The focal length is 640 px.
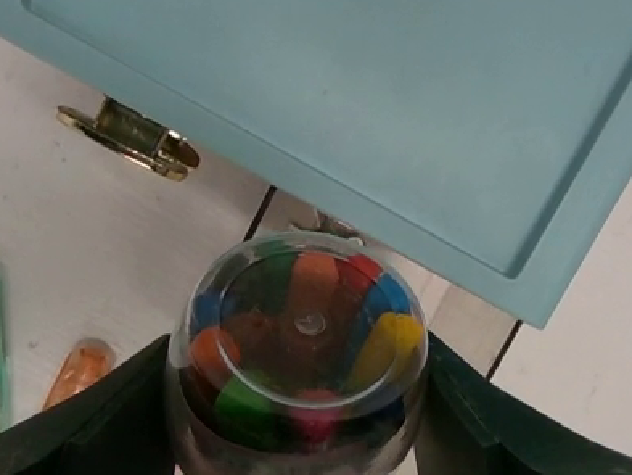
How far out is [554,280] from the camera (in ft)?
0.537

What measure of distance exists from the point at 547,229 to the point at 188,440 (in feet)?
0.335

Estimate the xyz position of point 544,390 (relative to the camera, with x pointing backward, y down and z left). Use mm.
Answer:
(-327, 80, -119)

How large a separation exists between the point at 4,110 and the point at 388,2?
0.203 meters

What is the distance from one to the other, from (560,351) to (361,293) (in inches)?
9.39

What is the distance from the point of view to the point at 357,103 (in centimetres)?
15.5

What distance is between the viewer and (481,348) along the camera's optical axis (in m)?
0.321

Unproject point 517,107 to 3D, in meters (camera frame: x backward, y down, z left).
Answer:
(-0.159, -0.032, -0.050)

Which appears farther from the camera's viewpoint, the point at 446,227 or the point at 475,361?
the point at 475,361

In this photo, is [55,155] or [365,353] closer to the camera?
[365,353]

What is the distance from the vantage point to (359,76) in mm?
154

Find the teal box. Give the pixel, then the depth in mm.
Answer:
(383, 49), 154 mm

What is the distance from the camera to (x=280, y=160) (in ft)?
0.500

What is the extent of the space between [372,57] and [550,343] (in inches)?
8.81

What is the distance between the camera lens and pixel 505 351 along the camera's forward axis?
1.058 feet

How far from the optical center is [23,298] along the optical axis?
0.293 m

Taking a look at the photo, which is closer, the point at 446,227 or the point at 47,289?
the point at 446,227

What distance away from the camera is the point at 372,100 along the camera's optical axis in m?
0.155
